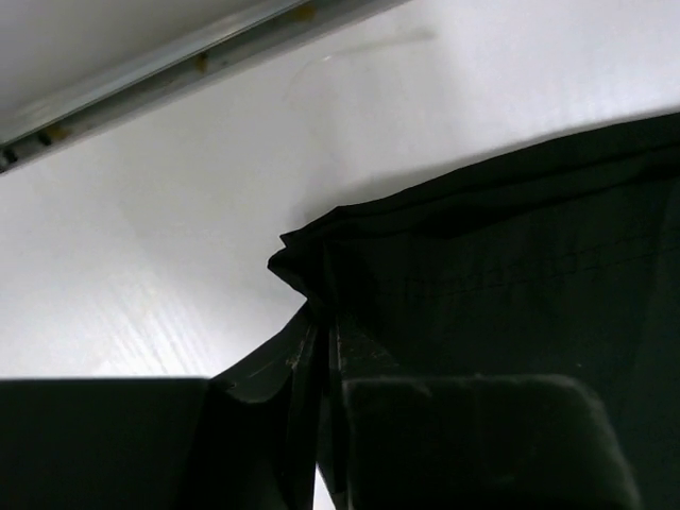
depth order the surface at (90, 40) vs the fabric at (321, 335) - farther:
The surface at (90, 40).
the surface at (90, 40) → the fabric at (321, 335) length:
0.124m.
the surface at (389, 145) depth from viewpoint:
0.126m.
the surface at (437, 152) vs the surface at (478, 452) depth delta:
0.094m.
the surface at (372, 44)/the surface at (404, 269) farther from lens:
The surface at (404, 269).
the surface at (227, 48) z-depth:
0.175m.
